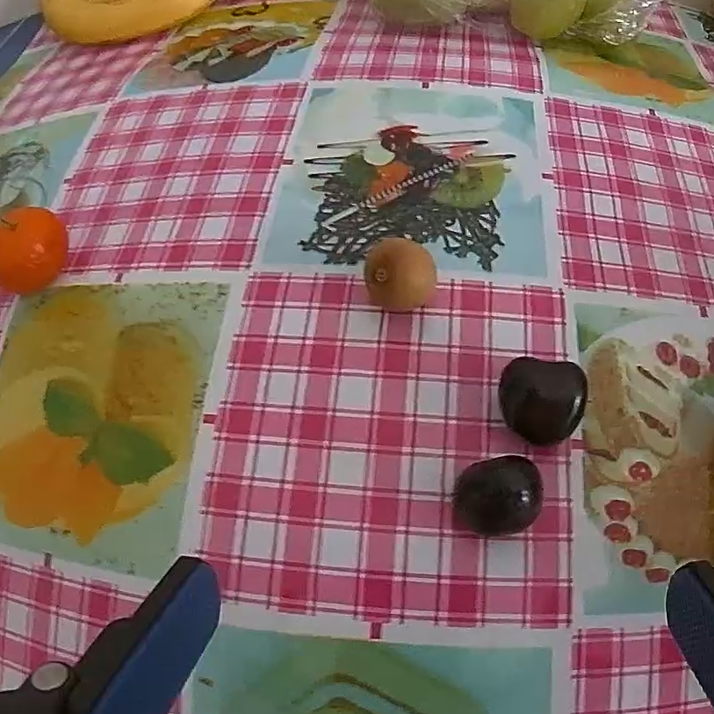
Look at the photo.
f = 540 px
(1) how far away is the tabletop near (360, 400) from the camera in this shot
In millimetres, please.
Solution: 178 millimetres from the camera.
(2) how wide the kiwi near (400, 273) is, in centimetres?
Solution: Roughly 2.4 centimetres.
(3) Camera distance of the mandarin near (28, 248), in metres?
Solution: It's 0.167 metres away.
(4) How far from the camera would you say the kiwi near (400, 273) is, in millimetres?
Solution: 172 millimetres.
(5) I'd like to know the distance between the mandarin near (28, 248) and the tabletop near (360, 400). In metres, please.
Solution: I'd say 0.155 metres.
